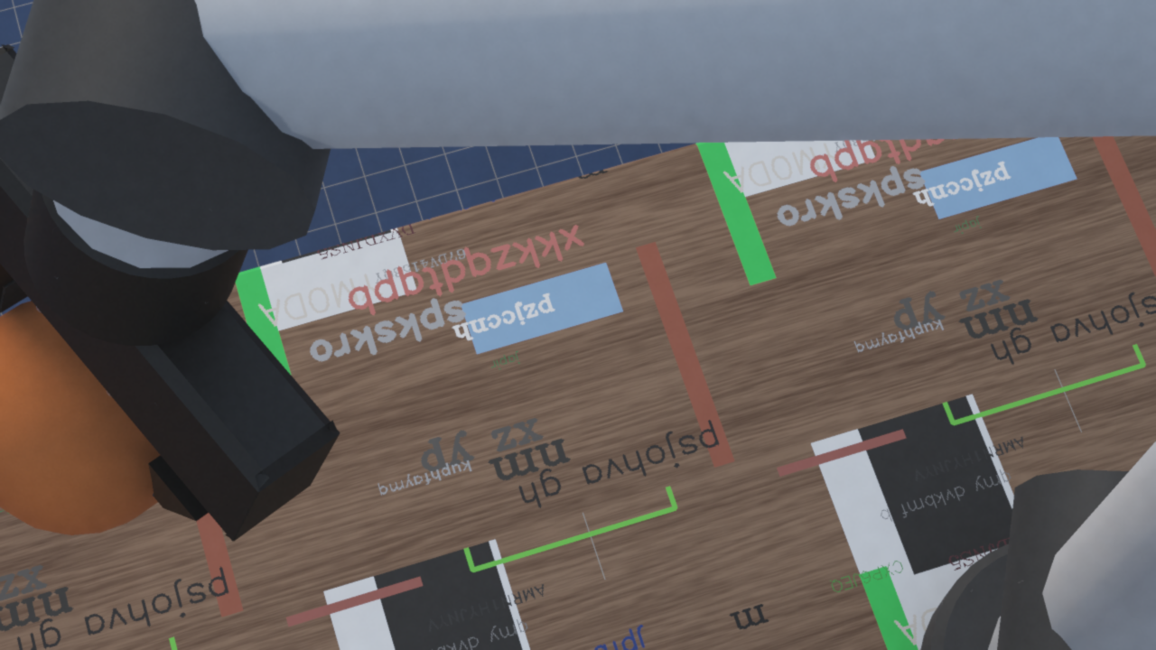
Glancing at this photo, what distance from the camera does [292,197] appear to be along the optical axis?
477 mm

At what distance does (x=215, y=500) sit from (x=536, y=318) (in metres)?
0.269

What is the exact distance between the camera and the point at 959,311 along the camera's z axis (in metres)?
0.860

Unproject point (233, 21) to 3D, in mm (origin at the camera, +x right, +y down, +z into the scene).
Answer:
(-75, -66, 451)

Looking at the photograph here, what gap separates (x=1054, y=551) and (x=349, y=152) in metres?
1.091

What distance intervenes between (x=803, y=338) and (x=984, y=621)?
0.471ft

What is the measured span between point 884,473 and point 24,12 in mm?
1131

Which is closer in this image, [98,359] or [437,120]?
[437,120]

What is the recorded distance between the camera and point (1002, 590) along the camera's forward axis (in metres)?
0.781

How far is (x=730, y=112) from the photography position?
395 millimetres

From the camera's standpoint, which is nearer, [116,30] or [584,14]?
[584,14]

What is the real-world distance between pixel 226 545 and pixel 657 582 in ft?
0.559

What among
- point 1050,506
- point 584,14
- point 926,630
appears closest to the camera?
point 584,14

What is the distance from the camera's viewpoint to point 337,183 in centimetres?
169.2

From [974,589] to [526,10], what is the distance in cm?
43.9

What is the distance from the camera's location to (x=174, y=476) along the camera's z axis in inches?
24.76

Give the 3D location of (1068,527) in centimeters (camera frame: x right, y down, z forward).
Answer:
(16.3, 6.7, 69.0)

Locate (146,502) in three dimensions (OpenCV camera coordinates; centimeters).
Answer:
(-14.0, 5.8, 67.5)

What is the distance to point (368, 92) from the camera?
17.24 inches

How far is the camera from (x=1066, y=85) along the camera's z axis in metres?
0.352

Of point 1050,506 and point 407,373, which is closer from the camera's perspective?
point 1050,506

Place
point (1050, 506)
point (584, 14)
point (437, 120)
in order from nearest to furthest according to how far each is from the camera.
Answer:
point (584, 14), point (437, 120), point (1050, 506)

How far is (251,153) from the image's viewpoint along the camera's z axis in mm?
458
